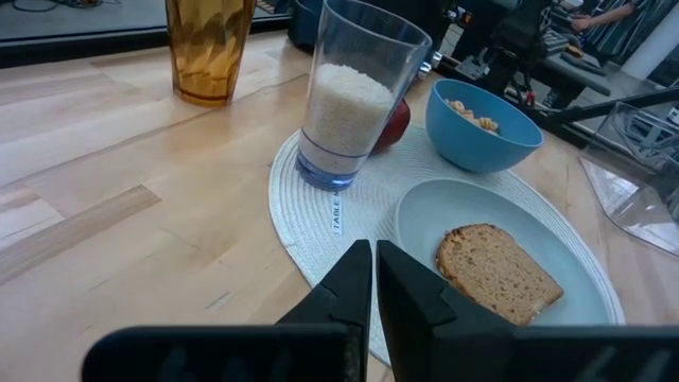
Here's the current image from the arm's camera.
which is nearer, the surface at <530, 106> or the surface at <357, 159>
surface at <357, 159>
Looking at this photo, what's the depth of the amber tumbler at pixel <208, 45>? Measure in inches. Just the number.
12.5
Is the separation between the surface at <350, 196> and the camera under 20 in?
yes
Depth comparison between the surface at <230, 152> and the surface at <283, 70>: which is farther?
surface at <283, 70>
Looking at this photo, is the surface at <70, 83> or the surface at <633, 152> farther from where the picture was taken?
surface at <633, 152>
Distance, the surface at <530, 106> to the amber tumbler at pixel <208, 45>? Measure in inches. Just the number.
24.9
